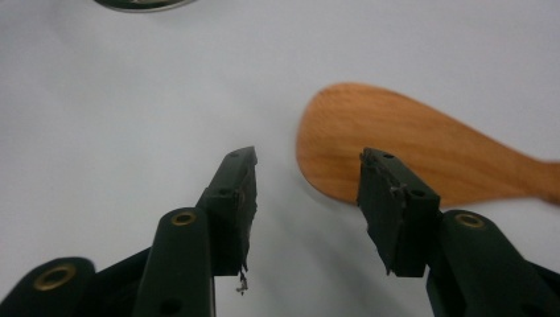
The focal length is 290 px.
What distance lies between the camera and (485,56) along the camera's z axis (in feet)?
0.629

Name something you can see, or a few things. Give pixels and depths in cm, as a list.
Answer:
- spatula (408, 144): 16.0 cm

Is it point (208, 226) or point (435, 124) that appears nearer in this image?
point (208, 226)

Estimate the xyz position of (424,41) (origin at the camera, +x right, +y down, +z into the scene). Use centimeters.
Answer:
(10.2, -8.2, 20.1)

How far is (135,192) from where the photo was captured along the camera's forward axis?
16.5 cm

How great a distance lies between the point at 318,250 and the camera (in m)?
0.145

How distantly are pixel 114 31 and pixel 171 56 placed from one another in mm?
61

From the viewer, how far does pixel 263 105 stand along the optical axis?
0.186 metres

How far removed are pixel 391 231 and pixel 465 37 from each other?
0.190m

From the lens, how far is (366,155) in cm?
10.0

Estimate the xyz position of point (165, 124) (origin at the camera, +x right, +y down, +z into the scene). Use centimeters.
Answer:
(-7.3, -2.1, 18.4)

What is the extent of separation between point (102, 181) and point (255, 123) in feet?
0.321

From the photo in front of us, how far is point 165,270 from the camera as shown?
0.054 meters

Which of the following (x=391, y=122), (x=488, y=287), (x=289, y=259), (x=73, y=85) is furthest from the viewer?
(x=73, y=85)

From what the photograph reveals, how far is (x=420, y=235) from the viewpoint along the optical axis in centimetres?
7.3

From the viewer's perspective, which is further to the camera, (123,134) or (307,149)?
(123,134)

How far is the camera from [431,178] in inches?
5.94

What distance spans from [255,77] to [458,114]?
0.429 feet
